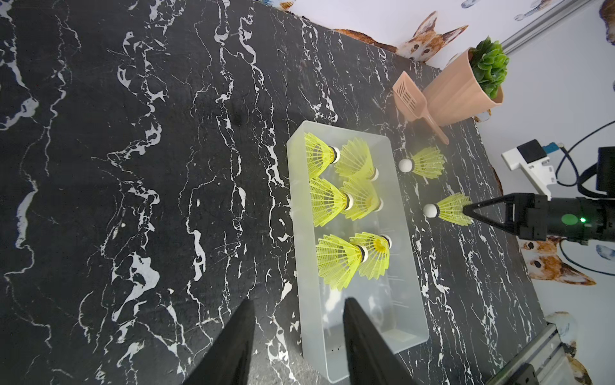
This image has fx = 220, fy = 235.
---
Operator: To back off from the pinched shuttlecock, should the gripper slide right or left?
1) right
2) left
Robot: 2
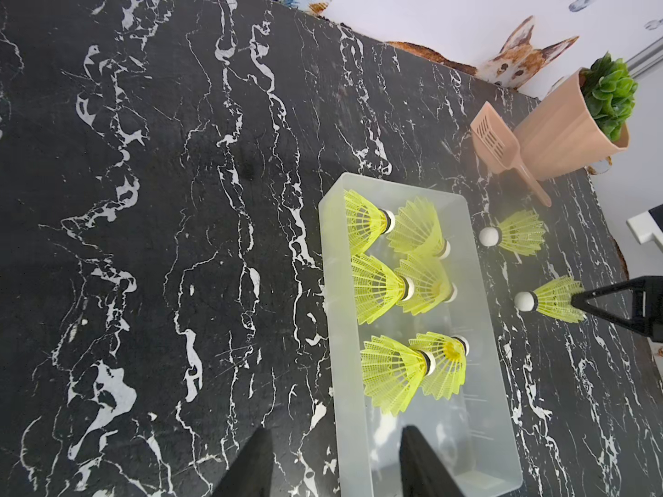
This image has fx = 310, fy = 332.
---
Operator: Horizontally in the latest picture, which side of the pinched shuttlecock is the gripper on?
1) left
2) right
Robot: 1
